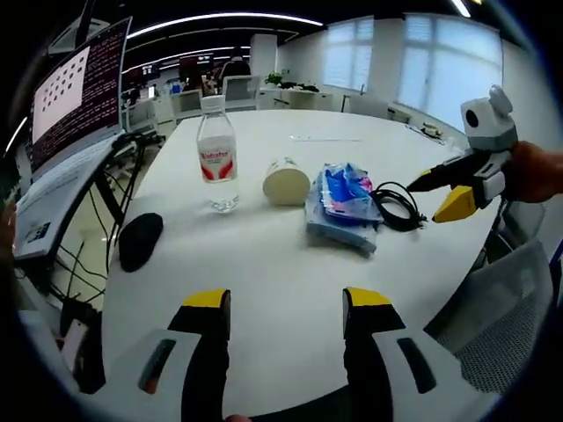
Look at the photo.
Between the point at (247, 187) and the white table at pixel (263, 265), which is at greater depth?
The point at (247, 187), it's more distant.

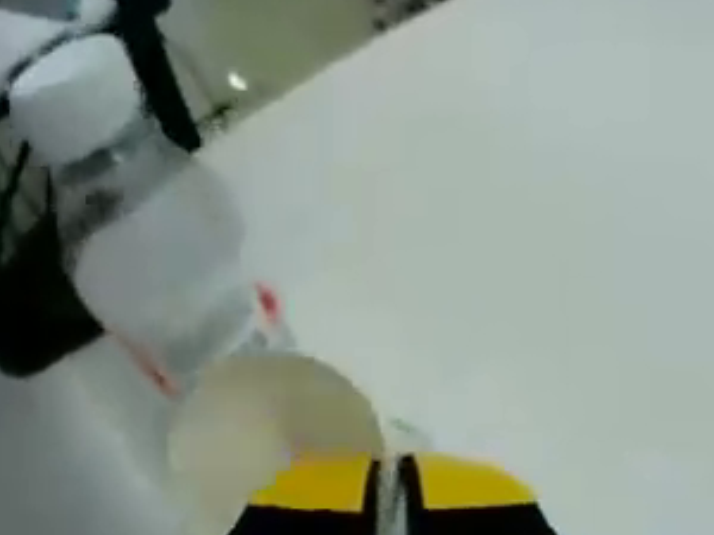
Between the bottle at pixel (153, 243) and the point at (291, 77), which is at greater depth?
The point at (291, 77), it's more distant.

